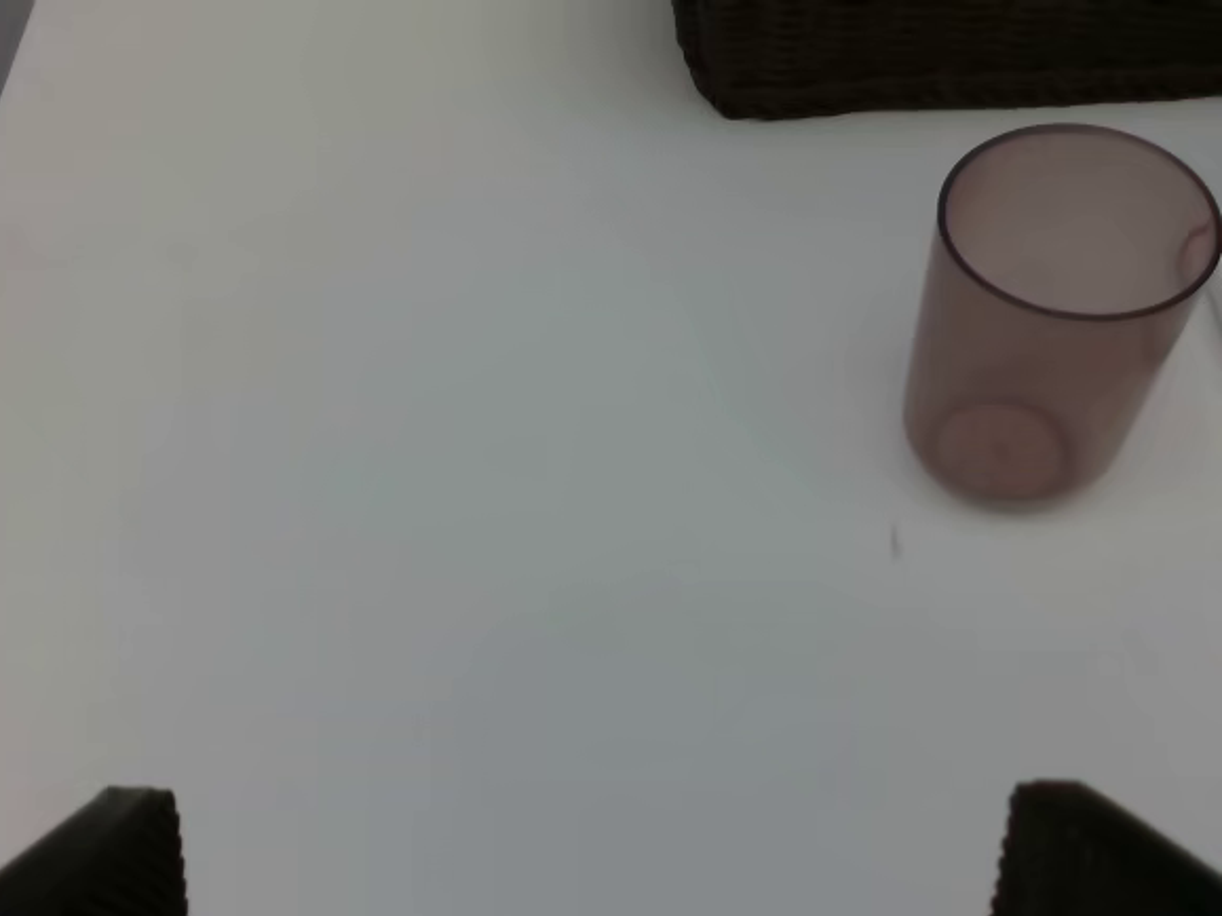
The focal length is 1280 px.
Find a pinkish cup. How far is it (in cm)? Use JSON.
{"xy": [1054, 317], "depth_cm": 31.5}
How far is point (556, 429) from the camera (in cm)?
42.1
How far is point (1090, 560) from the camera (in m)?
0.38
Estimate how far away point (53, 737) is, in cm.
37.5
